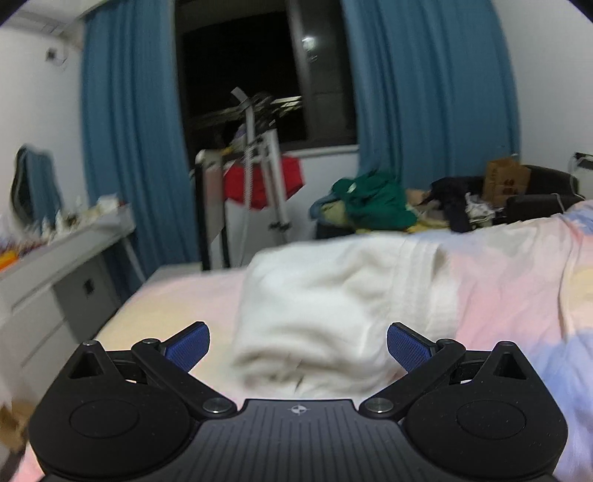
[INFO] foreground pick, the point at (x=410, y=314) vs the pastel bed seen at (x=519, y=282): the point at (x=410, y=314)
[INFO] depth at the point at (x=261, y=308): 28 cm
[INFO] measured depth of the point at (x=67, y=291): 131 cm
